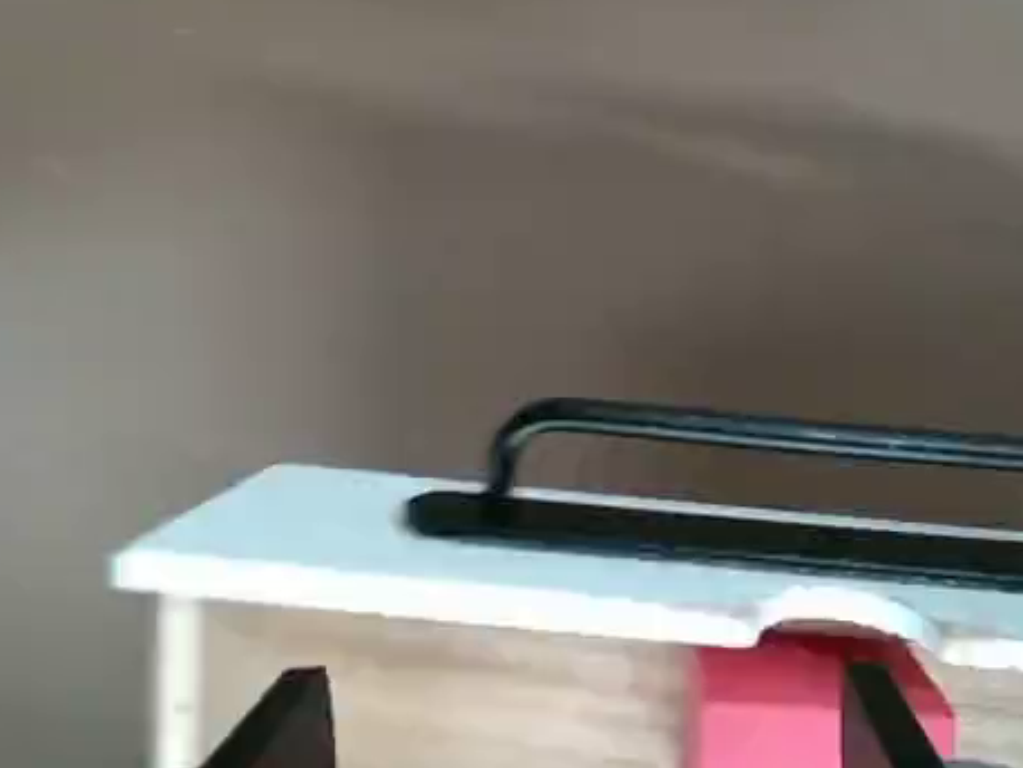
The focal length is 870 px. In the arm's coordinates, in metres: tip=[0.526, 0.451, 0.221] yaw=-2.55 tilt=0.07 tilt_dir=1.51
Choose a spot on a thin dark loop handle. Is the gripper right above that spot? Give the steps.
Thin dark loop handle: at (818, 474)
Where the gripper would land: (610, 585)
Error right in the picture ≈ 0.073 m
Error up in the picture ≈ -0.029 m, after correcting for the viewing angle (in raw pixels, the point is above the landing spot)
Picture right, in the arm's axes = (cos(yaw), sin(yaw)) = (cos(-2.55), sin(-2.55)) = (-0.830, -0.558)
Picture up, in the arm's axes = (-sin(yaw), cos(yaw)) = (0.558, -0.830)
Move = error right * picture right + error up * picture up = 0.073 * (-0.830, -0.558) + (-0.029) * (0.558, -0.830) = (-0.077, -0.017) m
New position = tip + move = (0.526, 0.451) + (-0.077, -0.017) = (0.449, 0.434) m
Length of the move = sqrt((-0.077)^2 + (-0.017)^2) = 0.079 m
Lined up (within 0.02 m)? 0.079 >= 0.02, so no
